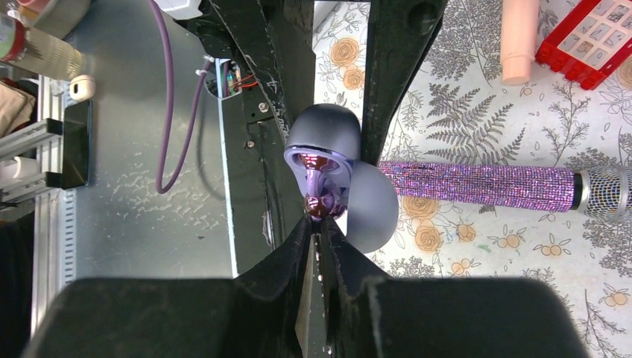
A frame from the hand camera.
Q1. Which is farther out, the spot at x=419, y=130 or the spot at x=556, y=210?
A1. The spot at x=419, y=130.

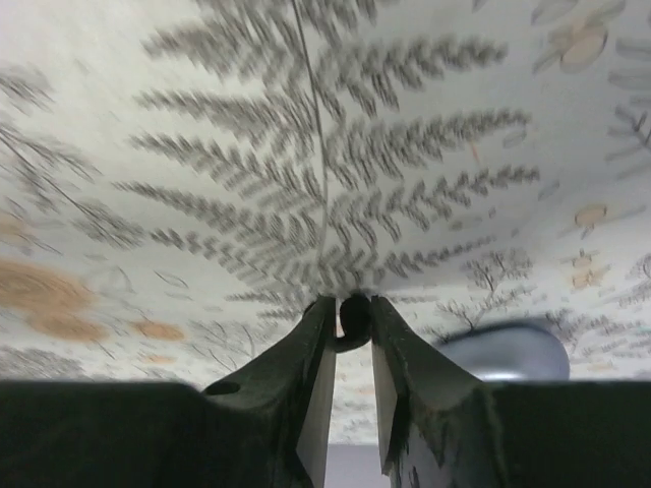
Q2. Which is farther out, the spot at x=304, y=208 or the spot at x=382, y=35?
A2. The spot at x=304, y=208.

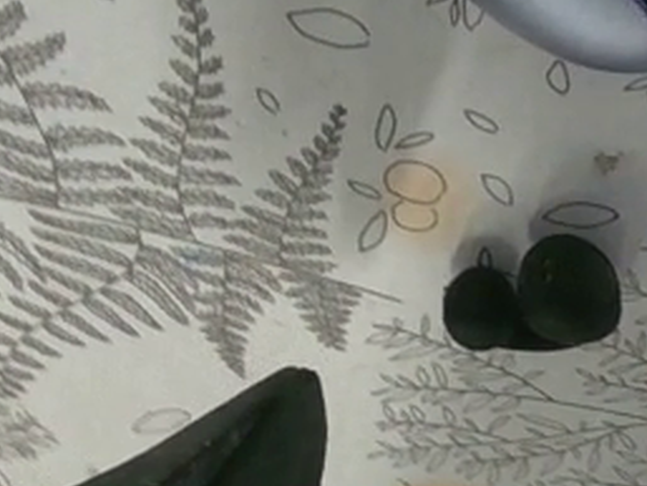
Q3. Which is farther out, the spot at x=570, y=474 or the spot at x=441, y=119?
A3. The spot at x=570, y=474.

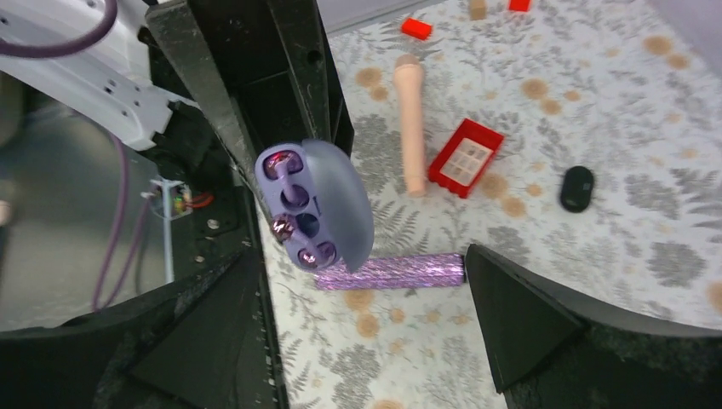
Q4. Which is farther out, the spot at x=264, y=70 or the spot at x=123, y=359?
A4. The spot at x=264, y=70.

